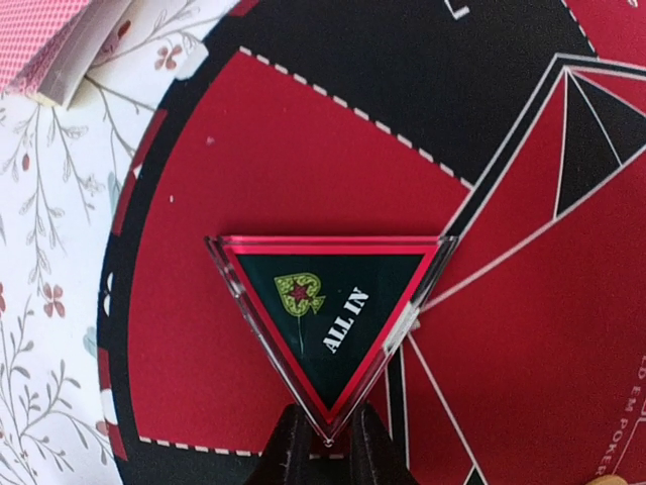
How far from the camera would you say the surface at (355, 154) is?
(A) 21.3 cm
(B) 9.8 cm
(C) 4.6 cm
(B) 9.8 cm
What's the camera depth reading for the surface at (368, 386)?
(A) 9.2 cm
(B) 5.5 cm
(A) 9.2 cm
Work out how far the surface at (325, 271) is from the surface at (47, 100).
(A) 7.8 cm
(B) 13.1 cm
(B) 13.1 cm
How far back from the lens is the surface at (325, 271)?
(A) 9.5 cm
(B) 15.6 cm
(C) 25.6 cm
(A) 9.5 cm
Where along the depth axis is the surface at (554, 119), counting from the camera?
(A) 9.5 cm
(B) 17.2 cm
(A) 9.5 cm
Could you estimate how far the surface at (540, 360) is from the camera?
(A) 9.3 cm
(B) 19.1 cm
(A) 9.3 cm
From the camera, how far is the surface at (359, 327)?
(A) 18.4 cm
(B) 9.3 cm
(B) 9.3 cm
